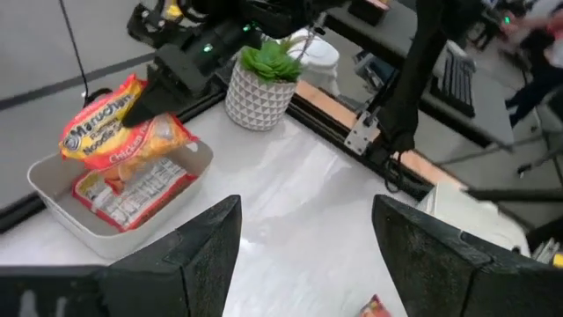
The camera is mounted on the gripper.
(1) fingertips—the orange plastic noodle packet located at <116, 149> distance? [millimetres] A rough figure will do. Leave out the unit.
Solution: 299
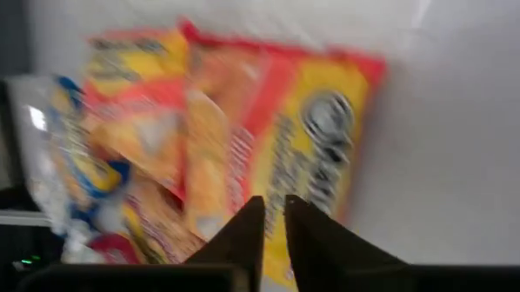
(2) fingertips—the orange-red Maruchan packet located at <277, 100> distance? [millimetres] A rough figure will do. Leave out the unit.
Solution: 55
